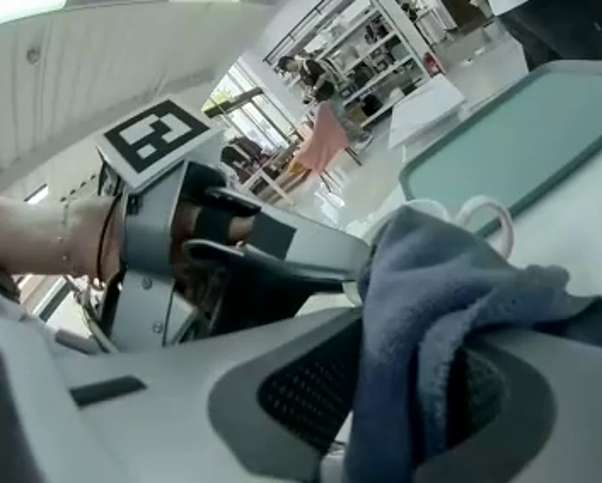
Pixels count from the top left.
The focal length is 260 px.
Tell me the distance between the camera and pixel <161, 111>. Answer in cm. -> 14.8 cm.
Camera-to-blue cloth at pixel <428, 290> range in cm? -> 8.5 cm.
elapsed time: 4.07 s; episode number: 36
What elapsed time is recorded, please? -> 4.07 s
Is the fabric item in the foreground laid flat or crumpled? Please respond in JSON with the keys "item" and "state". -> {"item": "fabric", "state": "crumpled"}
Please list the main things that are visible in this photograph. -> The photograph shows a cloth, a green tray, a gripper, a square black-and-white marker, a pink-draped chair, shelves, and a person in the background.
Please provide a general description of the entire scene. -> The view is tilted and shows a bright indoor room with a gripper and a black-and-white marker in the foreground. A dark blue cloth hangs near the gripper, with a green tray on a white surface beyond it. In the background, a person is near shelving and a chair draped in pink.
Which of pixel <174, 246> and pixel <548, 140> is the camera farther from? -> Pixel <548, 140>.
